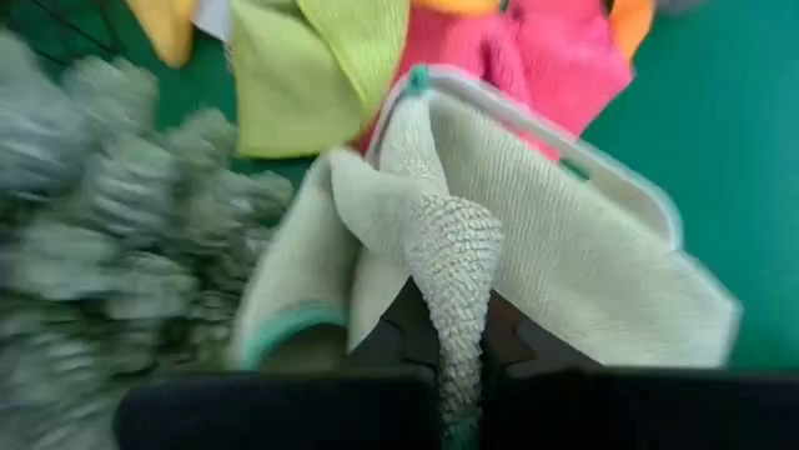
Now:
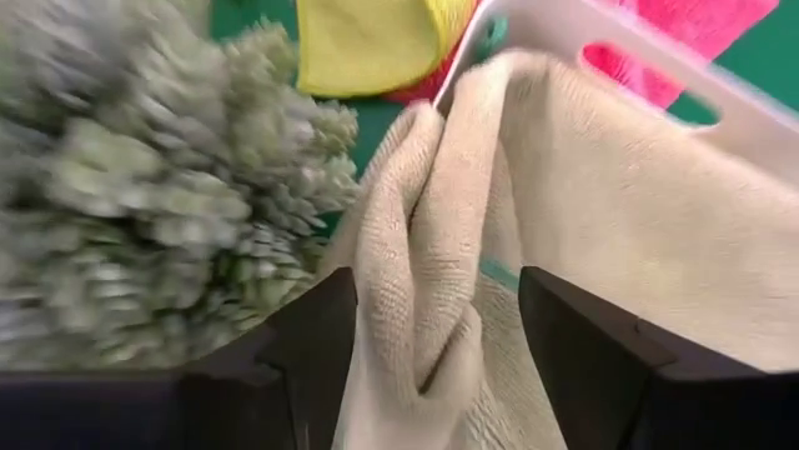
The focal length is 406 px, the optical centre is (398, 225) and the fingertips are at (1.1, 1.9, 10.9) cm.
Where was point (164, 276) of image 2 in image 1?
[118, 346]
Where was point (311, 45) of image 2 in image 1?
[249, 113]
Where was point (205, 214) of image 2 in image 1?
[154, 289]
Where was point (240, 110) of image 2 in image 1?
[183, 196]
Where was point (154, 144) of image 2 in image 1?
[107, 232]
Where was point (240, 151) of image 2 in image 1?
[185, 231]
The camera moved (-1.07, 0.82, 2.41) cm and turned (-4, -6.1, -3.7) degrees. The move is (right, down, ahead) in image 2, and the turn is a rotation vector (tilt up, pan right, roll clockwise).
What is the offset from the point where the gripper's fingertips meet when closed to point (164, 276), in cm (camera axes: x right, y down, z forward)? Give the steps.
Match in image 1: (118, 346)
Lens distortion: small
Without the rotation = (118, 346) rotated by (4, 6.1, 3.7) degrees = (176, 294)
Disparity in y = 294 - 276 = 18 px
Pixels from centre = 294 - 225 = 69 px
Depth = (focal length · move down - pixels from centre · move ahead) / disparity = (406 · 0.82 - 69 · 2.41) / 18 = (332.92 - 166.29) / 18 = 166.63 / 18 = 9.3 cm
Right of the camera = (x - centre x) · depth / focal length = (164 - 398) · 9.3 / 406 = -5.4 cm
Down from the camera = (y - centre y) · depth / focal length = (276 - 225) · 9.3 / 406 = 1.2 cm
From the fingertips = (right, down, depth) - fingertips = (-5.4, 1.2, 9.3) - (1.1, 1.9, 10.9) = (-6.5, -0.7, -1.6) cm
Would closing now pinch that exact spot? no
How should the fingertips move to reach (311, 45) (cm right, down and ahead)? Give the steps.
Match in image 1: (249, 113)
Lens distortion: small
Without the rotation = (249, 113) rotated by (4, 6.1, 3.7) degrees = (302, 78)
Disparity in y = 78 - 45 = 33 px
Pixels from centre = 78 - 225 = -147 px
Depth = (focal length · move down - pixels from centre · move ahead) / disparity = (406 · 0.82 - (-147) · 2.41) / 33 = (332.92 - (-354.27)) / 33 = 687.19 / 33 = 20.8 cm
Right of the camera = (x - centre x) · depth / focal length = (311 - 398) · 20.8 / 406 = -4.5 cm
Down from the camera = (y - centre y) · depth / focal length = (45 - 225) · 20.8 / 406 = -9.2 cm
From the fingertips = (right, down, depth) - fingertips = (-4.5, -9.2, 20.8) - (1.1, 1.9, 10.9) = (-5.6, -11.1, 9.9) cm
Would closing now pinch that exact spot? no
